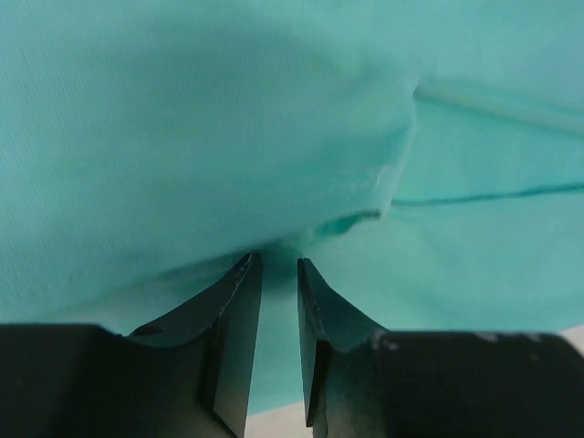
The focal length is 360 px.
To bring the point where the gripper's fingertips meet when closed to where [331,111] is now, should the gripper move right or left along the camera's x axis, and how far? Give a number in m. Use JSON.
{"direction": "right", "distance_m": 0.021}

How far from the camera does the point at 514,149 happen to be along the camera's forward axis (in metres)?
0.183

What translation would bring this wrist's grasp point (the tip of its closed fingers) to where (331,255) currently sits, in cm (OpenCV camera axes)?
(2.4, -0.2, 1.3)

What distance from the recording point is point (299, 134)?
134 millimetres

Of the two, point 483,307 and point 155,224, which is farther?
point 483,307

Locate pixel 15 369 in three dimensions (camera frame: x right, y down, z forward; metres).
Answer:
(-0.024, 0.013, 0.031)

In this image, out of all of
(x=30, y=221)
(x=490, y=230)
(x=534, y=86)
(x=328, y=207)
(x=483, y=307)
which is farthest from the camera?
(x=483, y=307)

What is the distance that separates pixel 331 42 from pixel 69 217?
0.108 metres

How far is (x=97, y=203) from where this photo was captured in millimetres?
123

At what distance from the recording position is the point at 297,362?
183 millimetres

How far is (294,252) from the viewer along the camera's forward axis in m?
0.154

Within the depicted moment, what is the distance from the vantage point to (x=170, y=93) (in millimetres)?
117

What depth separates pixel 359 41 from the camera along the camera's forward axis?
0.128m

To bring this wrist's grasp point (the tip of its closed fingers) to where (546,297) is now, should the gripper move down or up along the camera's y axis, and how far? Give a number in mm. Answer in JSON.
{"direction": "down", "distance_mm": 33}

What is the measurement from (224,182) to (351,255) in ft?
0.229

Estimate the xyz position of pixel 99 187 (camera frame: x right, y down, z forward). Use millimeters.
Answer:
(-65, -12, 121)

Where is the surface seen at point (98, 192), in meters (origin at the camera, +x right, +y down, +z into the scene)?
(-0.066, -0.011, 0.122)

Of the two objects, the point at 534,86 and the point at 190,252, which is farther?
the point at 534,86

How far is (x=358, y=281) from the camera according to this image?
17.3cm

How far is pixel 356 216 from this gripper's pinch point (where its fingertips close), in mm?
40

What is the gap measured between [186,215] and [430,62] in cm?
11.4

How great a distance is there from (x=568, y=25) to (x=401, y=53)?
100 mm

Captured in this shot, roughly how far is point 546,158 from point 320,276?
0.532 ft

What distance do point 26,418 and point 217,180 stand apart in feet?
0.350

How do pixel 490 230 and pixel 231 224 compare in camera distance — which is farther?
pixel 490 230

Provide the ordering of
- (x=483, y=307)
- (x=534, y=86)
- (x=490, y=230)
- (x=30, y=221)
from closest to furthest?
(x=30, y=221) < (x=534, y=86) < (x=490, y=230) < (x=483, y=307)

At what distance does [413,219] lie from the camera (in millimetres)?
171
